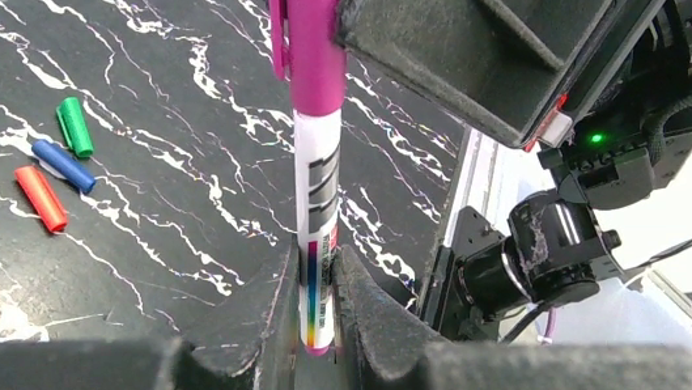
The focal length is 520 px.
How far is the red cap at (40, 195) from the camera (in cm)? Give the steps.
Real size ≈ 4.5 cm
Edge pixels: (23, 167), (62, 229)
Size in the image = √((62 - 23)² + (229 - 167)²) = 73 px
Depth = focal length × real size / size in the image = 520 × 4.5 / 73 = 32.1 cm
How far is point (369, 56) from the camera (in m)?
0.094
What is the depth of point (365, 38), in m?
0.089
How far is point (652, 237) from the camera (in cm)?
37.1
